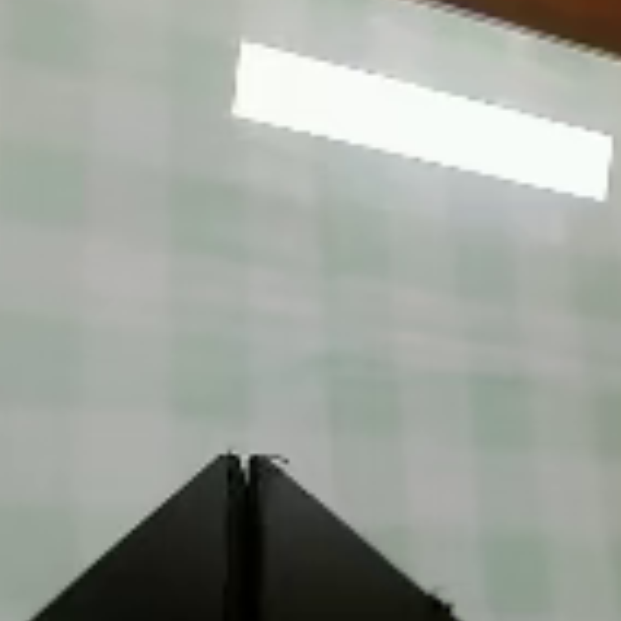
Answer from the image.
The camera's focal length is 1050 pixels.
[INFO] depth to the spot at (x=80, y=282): 45 cm
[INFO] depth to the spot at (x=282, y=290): 49 cm
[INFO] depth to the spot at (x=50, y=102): 47 cm
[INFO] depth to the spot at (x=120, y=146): 48 cm
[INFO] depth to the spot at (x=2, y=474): 40 cm
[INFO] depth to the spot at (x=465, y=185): 57 cm
